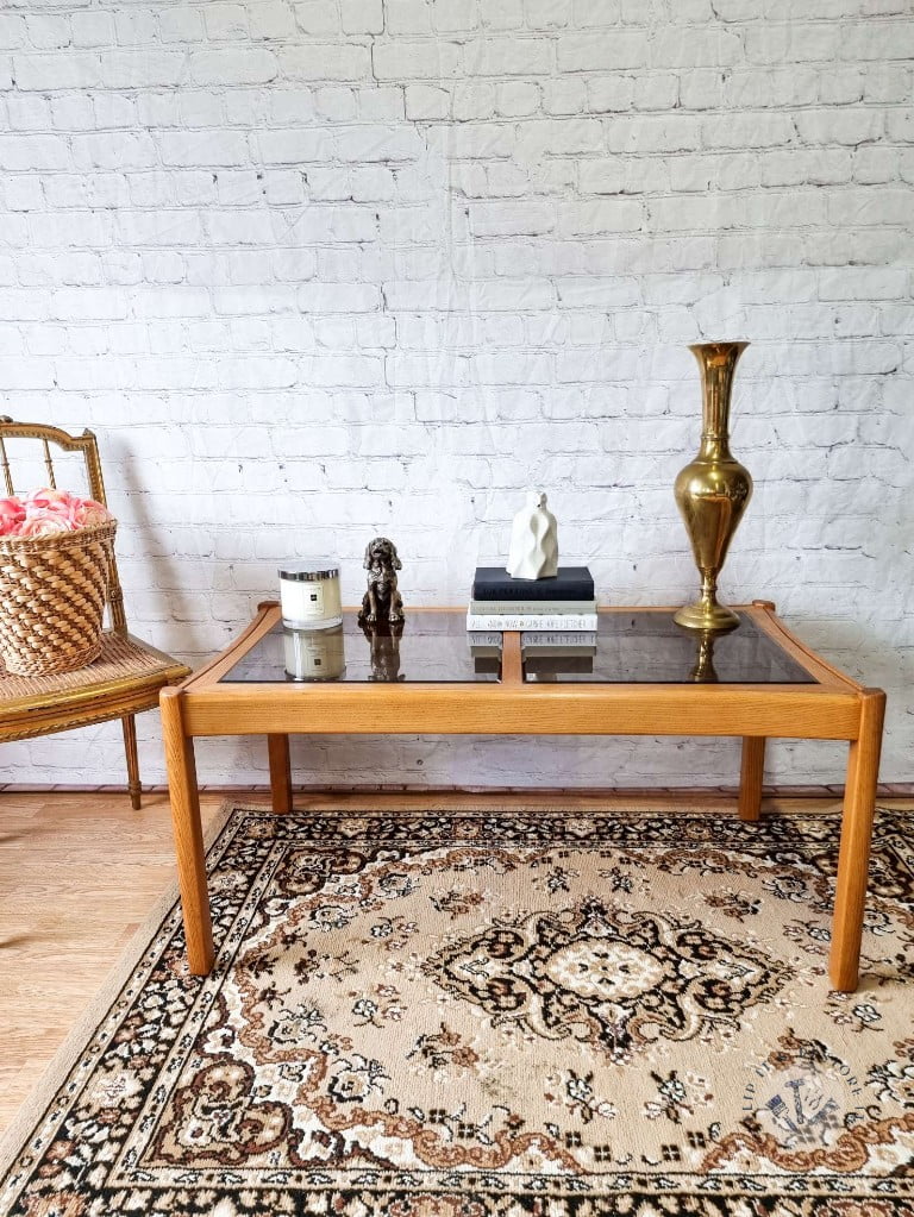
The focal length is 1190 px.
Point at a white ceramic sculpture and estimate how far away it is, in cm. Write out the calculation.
Pixel: (533, 540)
Endpoints: (531, 578), (537, 490)
Size in pixels = √((537 - 531)² + (578 - 490)²) = 88 px
Physical size ≈ 15.4 cm
Depth = focal length · physical size / size in pixels = 1190 · 15.4 / 88 = 208.2 cm
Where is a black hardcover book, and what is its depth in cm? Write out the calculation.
Pixel: (533, 587)
Endpoints: (474, 584), (593, 584)
Size in pixels = 593 - 474 = 119 px
Physical size ≈ 20.8 cm
Depth = focal length · physical size / size in pixels = 1190 · 20.8 / 119 = 208.0 cm
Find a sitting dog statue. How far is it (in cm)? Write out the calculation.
Pixel: (381, 583)
Endpoints: (381, 620), (382, 537)
Size in pixels = √((382 - 381)² + (620 - 537)²) = 83 px
Physical size ≈ 14.8 cm
Depth = focal length · physical size / size in pixels = 1190 · 14.8 / 83 = 212.2 cm
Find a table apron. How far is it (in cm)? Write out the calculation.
Pixel: (523, 715)
Endpoints: (181, 709), (858, 715)
Size in pixels = √((858 - 181)² + (715 - 709)²) = 677 px
Physical size ≈ 103.1 cm
Depth = focal length · physical size / size in pixels = 1190 · 103.1 / 677 = 181.2 cm
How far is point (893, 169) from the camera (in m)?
2.152
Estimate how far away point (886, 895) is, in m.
2.058
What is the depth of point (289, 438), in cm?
234.2
